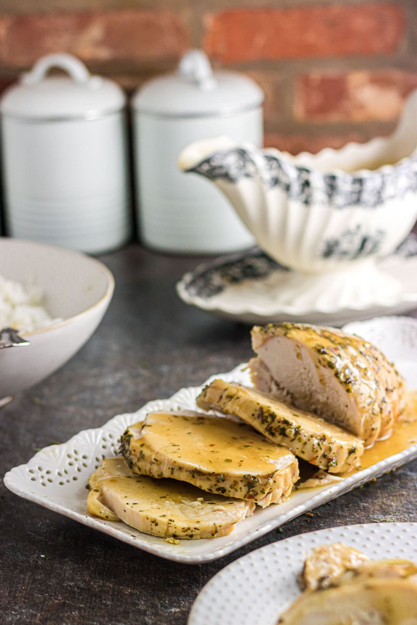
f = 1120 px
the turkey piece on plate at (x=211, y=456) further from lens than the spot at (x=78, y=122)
no
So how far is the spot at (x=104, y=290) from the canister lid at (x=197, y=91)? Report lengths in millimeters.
272 mm
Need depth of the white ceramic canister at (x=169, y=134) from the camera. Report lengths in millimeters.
969 mm
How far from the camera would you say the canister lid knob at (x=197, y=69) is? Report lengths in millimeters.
962 mm
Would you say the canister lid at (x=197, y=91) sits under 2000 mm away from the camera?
yes
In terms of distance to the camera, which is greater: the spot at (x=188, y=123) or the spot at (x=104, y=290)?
the spot at (x=188, y=123)
